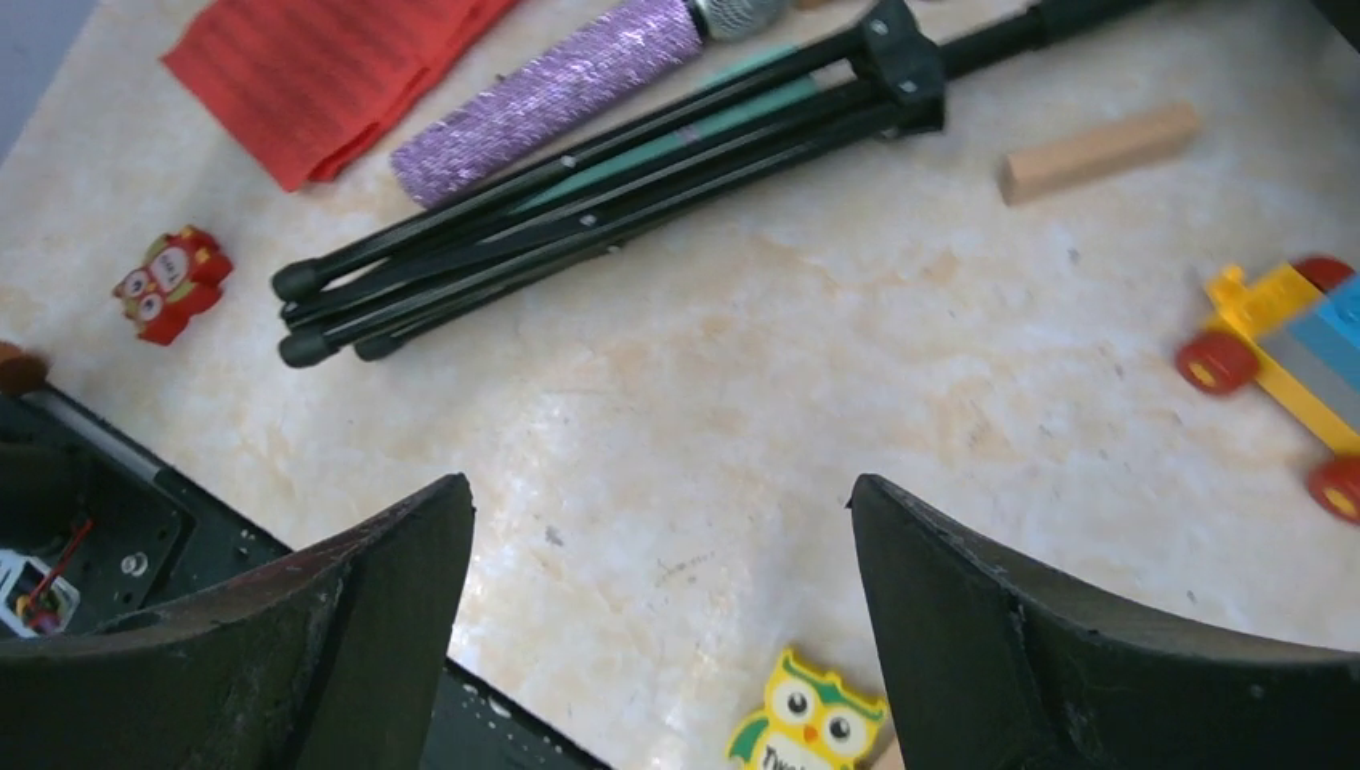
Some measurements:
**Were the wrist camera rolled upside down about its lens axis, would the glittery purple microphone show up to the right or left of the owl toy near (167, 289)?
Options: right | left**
left

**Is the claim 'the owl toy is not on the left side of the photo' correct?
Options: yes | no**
no

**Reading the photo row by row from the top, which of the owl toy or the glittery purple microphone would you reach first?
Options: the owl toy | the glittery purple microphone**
the glittery purple microphone

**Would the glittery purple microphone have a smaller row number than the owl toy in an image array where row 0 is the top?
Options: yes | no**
yes

